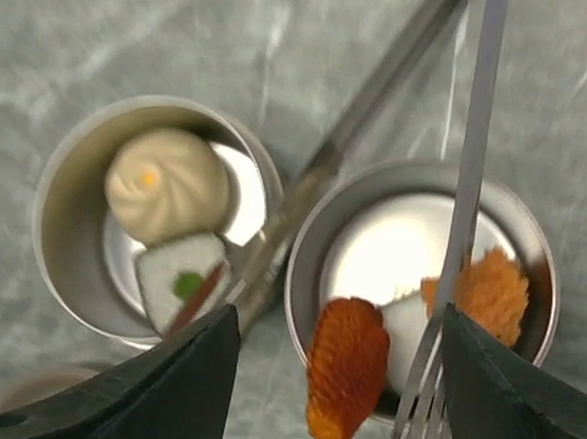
- please estimate depth for pixel (373, 412)
Give it in cm.
- 21.7 cm
- Taking depth into account, what's the distance between pixel (449, 69) and pixel (373, 412) (cm)?
- 17.9 cm
- At what distance from the camera does pixel (43, 360) appear (cm)?
- 31.8 cm
- How far from the camera would you say pixel (280, 301) is (cm)?
- 29.0 cm
- Which is farther out, pixel (270, 268) or pixel (7, 48)?
- pixel (7, 48)
- Depth reading at pixel (449, 69) (cm)?
- 29.2 cm
- Please verify whether the lens is less than 16 cm from pixel (32, 238). Answer yes or no.
- no
